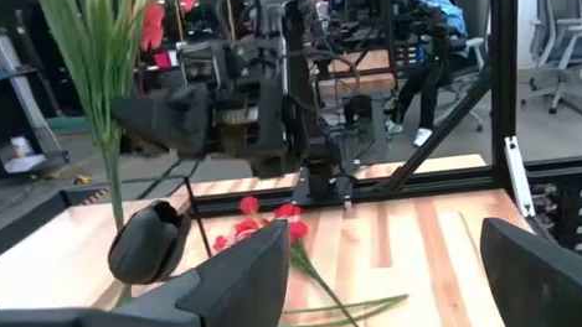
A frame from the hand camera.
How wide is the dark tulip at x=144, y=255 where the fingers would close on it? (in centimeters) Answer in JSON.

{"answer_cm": 3.3}

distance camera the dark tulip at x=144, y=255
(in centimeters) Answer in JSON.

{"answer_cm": 19.3}

